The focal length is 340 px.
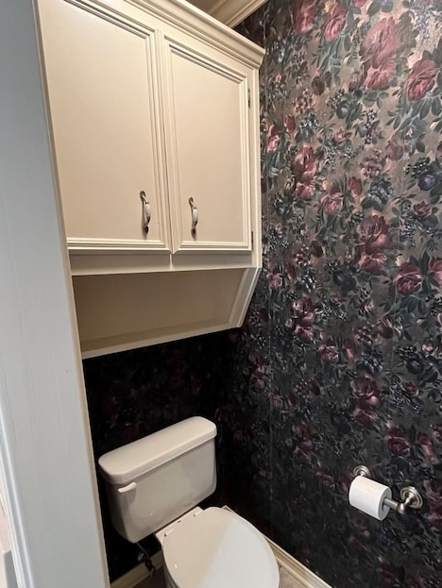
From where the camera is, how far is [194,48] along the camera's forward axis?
1.23m

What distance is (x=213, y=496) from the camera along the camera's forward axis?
1.78 m

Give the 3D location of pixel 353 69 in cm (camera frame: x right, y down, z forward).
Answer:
(41, -68, 110)

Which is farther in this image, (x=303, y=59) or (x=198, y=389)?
(x=198, y=389)

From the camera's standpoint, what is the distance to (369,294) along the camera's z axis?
1.11m

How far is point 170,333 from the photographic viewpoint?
4.85 ft

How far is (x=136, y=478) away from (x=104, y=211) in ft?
3.22

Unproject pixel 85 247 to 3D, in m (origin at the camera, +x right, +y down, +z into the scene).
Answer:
(-0.39, -0.13, 1.02)

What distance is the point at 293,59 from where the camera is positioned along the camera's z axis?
1268mm

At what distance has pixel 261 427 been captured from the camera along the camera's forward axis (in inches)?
60.7

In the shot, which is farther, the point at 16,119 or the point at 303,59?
the point at 303,59

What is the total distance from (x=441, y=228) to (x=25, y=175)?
100 cm

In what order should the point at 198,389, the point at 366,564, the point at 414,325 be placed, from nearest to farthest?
the point at 414,325
the point at 366,564
the point at 198,389

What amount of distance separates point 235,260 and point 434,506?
3.59 ft

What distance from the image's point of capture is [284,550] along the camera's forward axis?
153 centimetres

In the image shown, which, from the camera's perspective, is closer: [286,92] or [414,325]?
[414,325]

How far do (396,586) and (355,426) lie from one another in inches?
24.0

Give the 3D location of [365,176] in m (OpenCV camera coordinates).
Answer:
(0.46, -0.37, 1.10)

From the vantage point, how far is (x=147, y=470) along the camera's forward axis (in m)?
1.29

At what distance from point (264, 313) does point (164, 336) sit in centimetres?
44

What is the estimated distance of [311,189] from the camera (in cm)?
125

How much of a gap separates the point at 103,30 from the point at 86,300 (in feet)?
2.72

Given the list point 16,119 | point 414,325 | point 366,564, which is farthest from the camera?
point 366,564
